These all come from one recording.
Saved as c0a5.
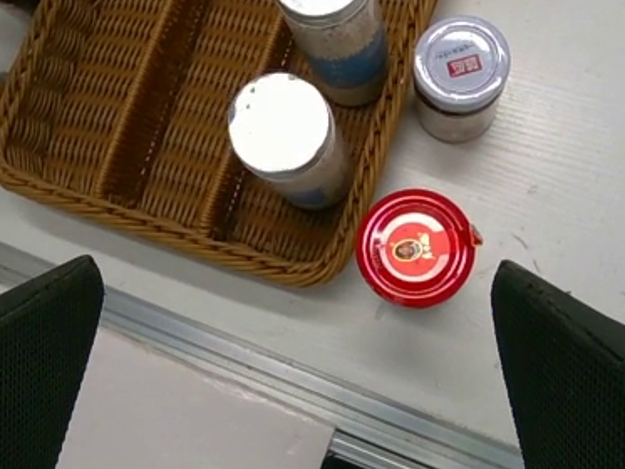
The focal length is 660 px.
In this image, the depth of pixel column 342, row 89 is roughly 467 mm.
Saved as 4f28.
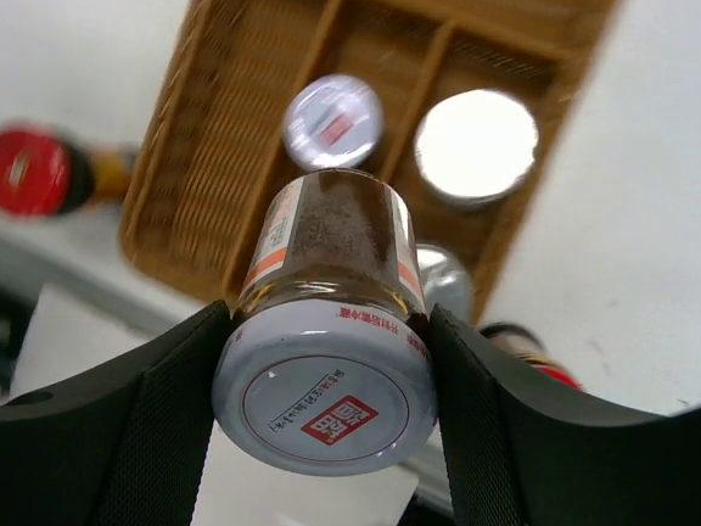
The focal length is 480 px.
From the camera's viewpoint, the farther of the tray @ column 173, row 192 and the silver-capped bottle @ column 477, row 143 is the tray.
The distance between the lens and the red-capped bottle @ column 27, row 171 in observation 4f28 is 316 mm.
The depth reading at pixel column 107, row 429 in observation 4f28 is 75 mm.
